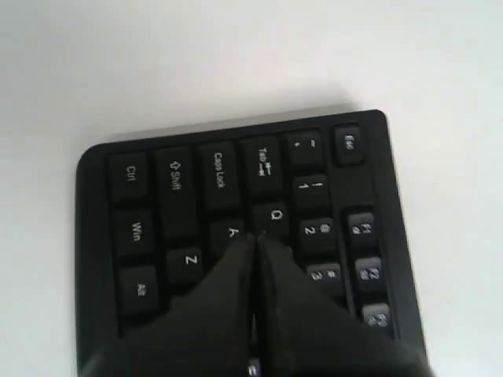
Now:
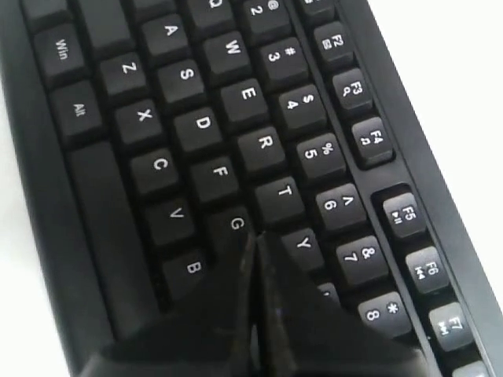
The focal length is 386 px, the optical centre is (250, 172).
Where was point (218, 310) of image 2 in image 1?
on the gripper
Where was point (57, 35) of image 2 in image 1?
[135, 218]
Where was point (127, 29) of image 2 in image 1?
[196, 225]
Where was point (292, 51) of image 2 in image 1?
[335, 276]
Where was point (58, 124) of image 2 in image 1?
[120, 301]
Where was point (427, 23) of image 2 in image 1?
[456, 250]
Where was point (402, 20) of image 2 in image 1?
[434, 243]
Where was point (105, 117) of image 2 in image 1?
[162, 302]
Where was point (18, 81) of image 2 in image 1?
[92, 251]
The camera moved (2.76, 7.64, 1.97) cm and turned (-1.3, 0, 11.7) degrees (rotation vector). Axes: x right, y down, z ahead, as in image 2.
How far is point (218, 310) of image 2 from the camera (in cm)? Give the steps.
Match in image 1: it moves with the camera, so can't triangulate
Depth by eye ≈ 7.1 cm
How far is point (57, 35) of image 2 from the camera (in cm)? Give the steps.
Match in image 1: (135, 218)
Lens distortion: small
Without the rotation = (135, 218) rotated by (1.3, 0, -11.7) degrees = (146, 231)
Disparity in y = 231 - 35 = 196 px
Pixels from centre = 231 - 172 = 59 px
Depth = (focal length * move down - pixels from centre * move ahead) / disparity = (386 * 7.64 - 59 * 1.97) / 196 = (2949.04 - 116.23) / 196 = 2832.81 / 196 = 14.5 cm
